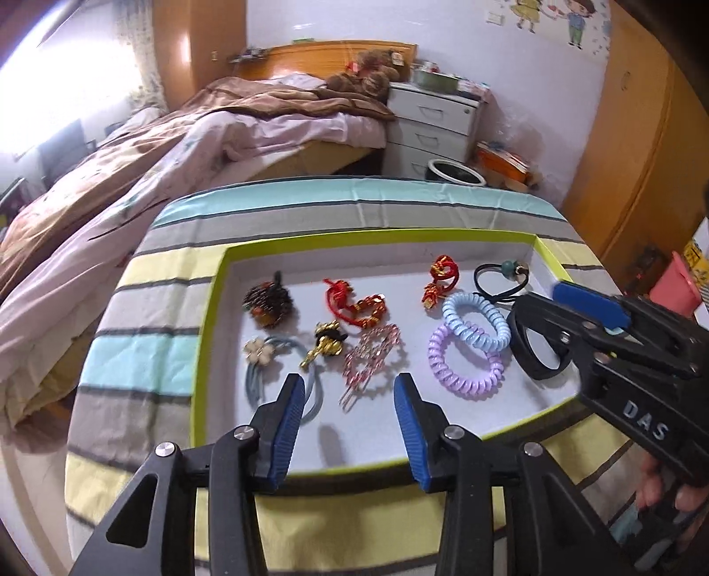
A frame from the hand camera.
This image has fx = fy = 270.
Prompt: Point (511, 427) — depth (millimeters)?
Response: 108

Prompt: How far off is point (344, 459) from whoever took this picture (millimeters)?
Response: 127

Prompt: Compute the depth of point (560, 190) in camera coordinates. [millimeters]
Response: 1127

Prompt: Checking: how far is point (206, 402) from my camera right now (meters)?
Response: 0.122

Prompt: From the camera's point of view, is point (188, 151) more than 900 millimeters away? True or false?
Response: false

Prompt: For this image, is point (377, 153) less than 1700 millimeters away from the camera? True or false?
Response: true

